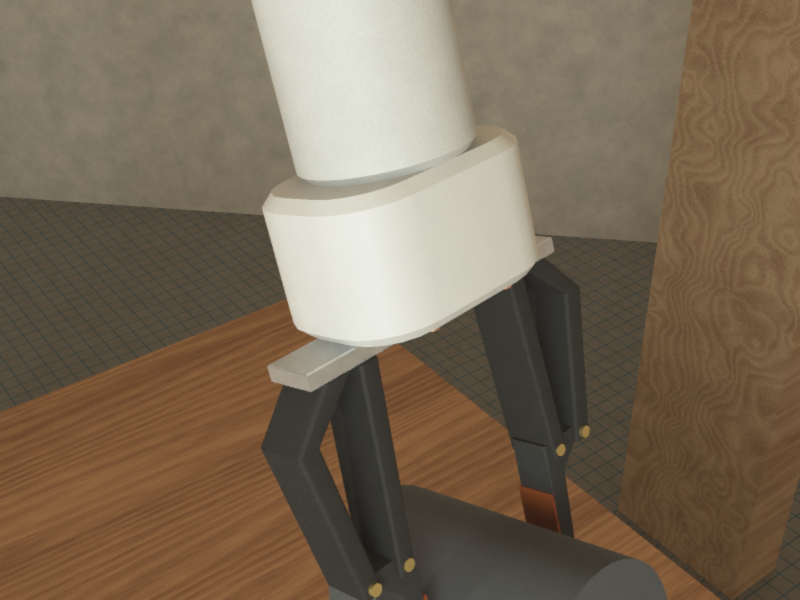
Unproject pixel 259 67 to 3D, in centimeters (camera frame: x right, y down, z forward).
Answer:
(-35.3, -58.4, 273.9)

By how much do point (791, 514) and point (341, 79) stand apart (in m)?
1.936

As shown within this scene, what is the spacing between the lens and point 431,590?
381 mm

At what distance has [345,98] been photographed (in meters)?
0.310

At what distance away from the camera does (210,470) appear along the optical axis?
101.1 cm

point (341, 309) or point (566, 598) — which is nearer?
point (341, 309)

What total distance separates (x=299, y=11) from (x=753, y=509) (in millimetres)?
1612

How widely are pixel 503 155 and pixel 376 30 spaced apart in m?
0.060

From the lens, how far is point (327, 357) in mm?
328

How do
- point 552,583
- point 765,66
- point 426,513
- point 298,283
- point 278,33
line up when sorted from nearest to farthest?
1. point 278,33
2. point 298,283
3. point 552,583
4. point 426,513
5. point 765,66

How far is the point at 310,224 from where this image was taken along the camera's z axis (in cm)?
31.7

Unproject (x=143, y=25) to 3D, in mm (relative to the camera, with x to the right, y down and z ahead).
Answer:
(-640, -685, 2722)

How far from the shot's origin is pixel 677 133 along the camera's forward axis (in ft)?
5.256

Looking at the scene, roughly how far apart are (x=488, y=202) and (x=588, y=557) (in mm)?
124

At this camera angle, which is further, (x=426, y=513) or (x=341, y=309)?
(x=426, y=513)

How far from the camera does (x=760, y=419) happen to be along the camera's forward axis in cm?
166.3

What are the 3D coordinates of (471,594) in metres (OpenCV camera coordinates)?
(0.024, 0.100, 0.370)

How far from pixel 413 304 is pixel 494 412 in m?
1.987

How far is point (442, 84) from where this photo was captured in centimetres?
31.7

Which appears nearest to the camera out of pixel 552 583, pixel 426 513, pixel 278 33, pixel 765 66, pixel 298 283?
pixel 278 33

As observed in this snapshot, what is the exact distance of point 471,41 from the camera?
8.590 ft

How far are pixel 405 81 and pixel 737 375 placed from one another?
1467mm

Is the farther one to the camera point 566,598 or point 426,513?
point 426,513
